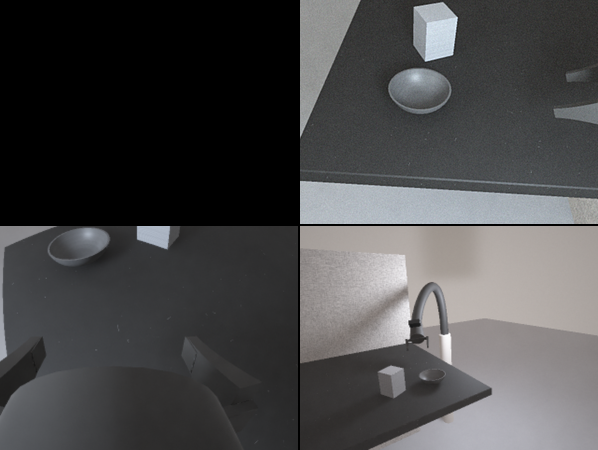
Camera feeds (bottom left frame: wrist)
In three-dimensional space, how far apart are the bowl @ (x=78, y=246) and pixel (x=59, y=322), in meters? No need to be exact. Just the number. 0.16
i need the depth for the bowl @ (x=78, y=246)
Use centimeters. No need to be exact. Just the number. 28
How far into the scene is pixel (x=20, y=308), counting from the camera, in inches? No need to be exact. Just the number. 8
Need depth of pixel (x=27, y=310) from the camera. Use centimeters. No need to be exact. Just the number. 21
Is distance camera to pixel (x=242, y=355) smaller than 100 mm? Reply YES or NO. NO.
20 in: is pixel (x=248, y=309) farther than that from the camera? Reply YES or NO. NO.
